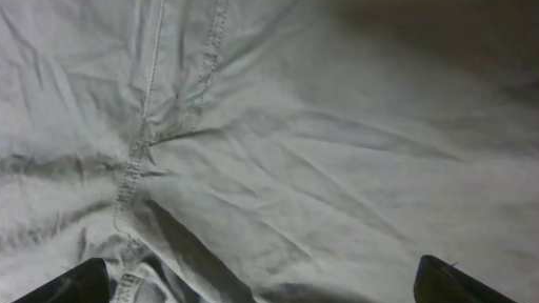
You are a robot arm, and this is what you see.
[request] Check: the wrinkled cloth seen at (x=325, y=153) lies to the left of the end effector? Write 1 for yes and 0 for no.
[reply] 0
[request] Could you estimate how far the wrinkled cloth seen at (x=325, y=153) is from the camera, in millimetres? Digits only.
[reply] 225
